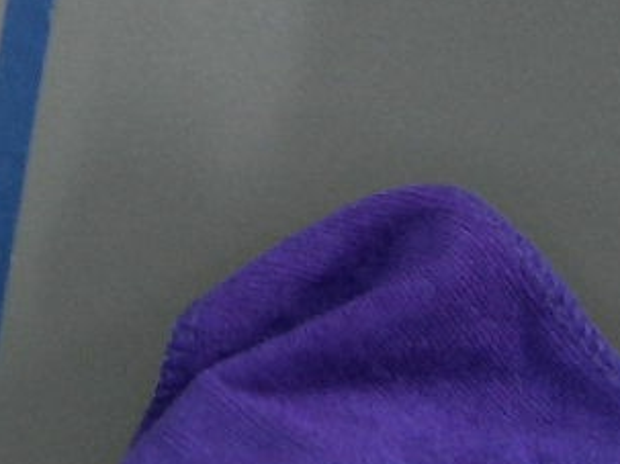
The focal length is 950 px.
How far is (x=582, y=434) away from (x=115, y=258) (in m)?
0.10

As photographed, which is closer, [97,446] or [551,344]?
[551,344]

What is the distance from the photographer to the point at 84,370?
20.2 cm

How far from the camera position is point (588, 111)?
0.634 ft

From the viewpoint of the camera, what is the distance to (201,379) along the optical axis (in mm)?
188

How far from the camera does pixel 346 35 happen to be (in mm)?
192

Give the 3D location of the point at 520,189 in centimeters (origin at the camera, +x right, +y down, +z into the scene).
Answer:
(4.3, -0.9, 19.6)

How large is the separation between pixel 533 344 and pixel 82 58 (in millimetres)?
106

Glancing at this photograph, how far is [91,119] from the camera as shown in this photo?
0.19m

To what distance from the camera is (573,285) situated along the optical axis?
0.650 ft

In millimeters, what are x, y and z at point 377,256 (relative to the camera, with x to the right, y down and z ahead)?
(13, 5, 188)

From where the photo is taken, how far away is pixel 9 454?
0.20 meters

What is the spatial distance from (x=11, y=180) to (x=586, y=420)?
0.407 feet

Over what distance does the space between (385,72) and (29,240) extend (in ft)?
0.27

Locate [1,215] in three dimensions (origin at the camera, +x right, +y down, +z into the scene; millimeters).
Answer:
(-65, -3, 197)

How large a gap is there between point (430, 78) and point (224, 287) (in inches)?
2.35

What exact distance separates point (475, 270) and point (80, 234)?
8.1cm

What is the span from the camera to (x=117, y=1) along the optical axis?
0.19 m

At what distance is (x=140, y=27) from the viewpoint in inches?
7.54
